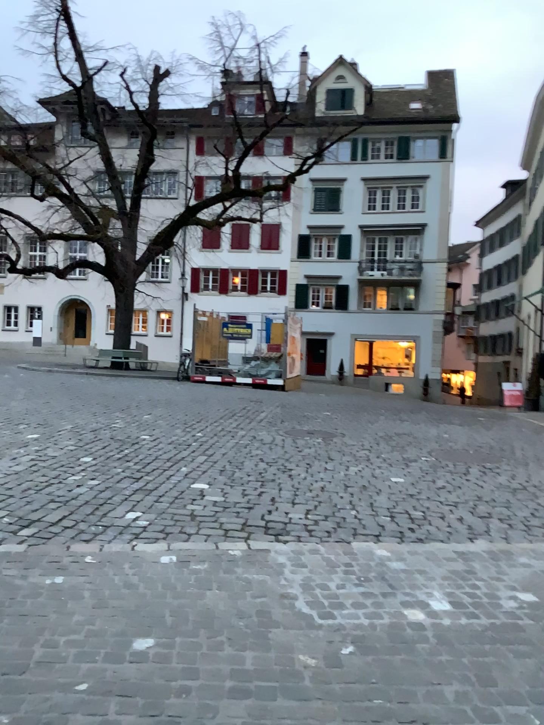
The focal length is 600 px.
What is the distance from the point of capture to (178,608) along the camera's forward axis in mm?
2908

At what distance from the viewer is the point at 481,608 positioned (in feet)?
10.3

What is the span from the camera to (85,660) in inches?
94.4

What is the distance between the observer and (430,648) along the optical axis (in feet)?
8.81

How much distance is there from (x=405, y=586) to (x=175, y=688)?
1.58m

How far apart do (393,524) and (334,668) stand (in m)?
2.16

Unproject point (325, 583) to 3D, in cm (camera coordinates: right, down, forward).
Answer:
(31, 128, 335)

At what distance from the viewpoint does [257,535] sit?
4.18 meters

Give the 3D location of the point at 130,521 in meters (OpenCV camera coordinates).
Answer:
(-1.02, 1.21, 4.34)

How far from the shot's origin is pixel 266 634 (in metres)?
2.69

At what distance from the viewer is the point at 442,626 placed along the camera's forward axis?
291cm

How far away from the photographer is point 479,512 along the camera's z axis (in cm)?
484

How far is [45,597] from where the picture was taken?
297cm

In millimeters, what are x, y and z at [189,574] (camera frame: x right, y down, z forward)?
(-456, 1240, 3355)
